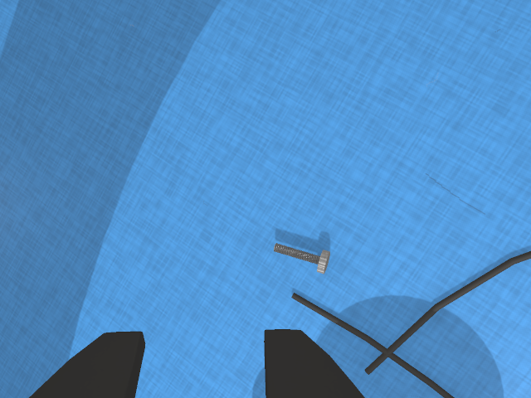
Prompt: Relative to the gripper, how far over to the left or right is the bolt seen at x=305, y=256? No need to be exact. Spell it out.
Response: four centimetres to the right

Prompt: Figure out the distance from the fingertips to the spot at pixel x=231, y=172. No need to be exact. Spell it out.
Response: fifteen centimetres

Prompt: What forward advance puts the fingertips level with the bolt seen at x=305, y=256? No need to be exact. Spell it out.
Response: ten centimetres

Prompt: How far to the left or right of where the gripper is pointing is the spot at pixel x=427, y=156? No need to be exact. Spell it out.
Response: ten centimetres to the right

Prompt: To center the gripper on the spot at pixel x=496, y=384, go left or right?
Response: right

